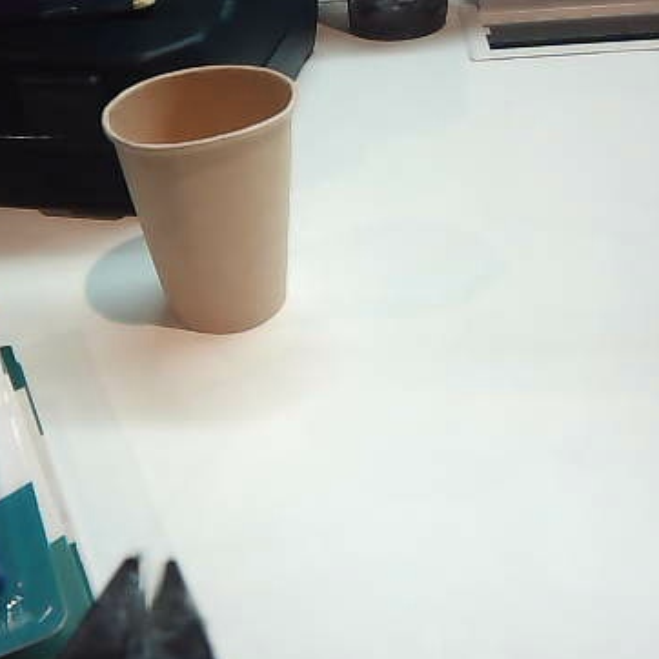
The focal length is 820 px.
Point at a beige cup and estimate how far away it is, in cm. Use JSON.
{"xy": [235, 197], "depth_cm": 30.7}
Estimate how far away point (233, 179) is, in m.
0.301
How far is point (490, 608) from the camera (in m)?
0.231
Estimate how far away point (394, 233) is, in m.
0.395
